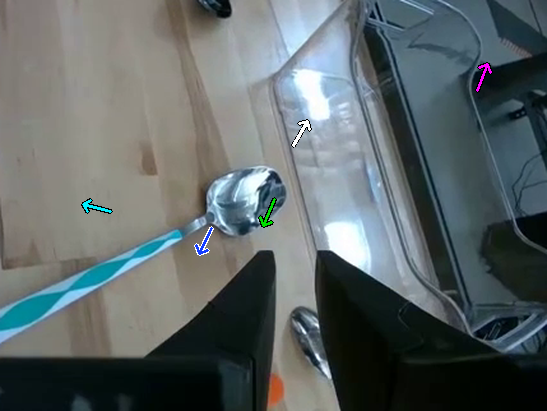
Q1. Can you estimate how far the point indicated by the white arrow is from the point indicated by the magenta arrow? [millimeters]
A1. 3308 millimetres

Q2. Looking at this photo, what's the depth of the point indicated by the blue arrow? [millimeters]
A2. 258 millimetres

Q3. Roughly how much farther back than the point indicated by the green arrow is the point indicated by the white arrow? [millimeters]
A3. 60 millimetres

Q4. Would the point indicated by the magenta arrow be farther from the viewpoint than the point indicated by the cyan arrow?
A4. Yes

